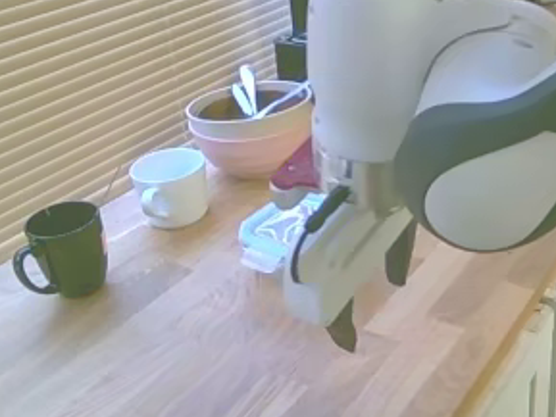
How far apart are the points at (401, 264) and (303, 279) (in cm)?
18.2
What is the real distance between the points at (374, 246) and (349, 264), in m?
0.038
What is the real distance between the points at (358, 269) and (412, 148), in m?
0.194
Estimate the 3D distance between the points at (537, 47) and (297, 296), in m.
0.249
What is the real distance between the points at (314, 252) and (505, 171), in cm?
18.2
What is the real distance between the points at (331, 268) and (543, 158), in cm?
20.5
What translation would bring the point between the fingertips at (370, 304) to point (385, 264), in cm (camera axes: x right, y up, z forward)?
1.4, 3.4, 2.1
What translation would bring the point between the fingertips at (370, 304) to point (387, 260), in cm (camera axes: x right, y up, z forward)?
1.6, 3.9, 1.6
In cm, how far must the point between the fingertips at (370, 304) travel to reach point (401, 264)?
4.7
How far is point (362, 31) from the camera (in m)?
0.454
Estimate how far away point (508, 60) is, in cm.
44.4
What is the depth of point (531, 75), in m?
0.438
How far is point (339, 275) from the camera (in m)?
0.559
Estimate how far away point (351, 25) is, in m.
0.454
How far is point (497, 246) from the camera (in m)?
0.430
